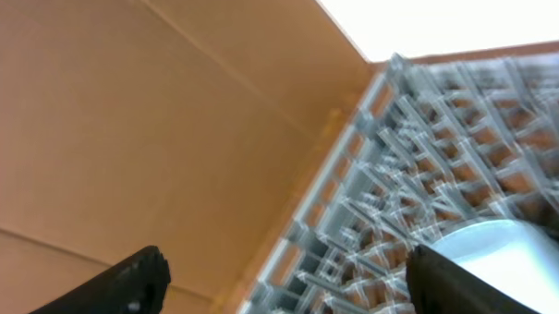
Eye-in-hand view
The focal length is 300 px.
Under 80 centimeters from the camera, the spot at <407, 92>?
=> Yes
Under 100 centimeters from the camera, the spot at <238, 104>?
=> Yes
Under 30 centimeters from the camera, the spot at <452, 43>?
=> No
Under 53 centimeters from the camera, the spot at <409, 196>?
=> Yes
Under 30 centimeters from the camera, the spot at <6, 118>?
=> No
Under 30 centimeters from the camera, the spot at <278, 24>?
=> No
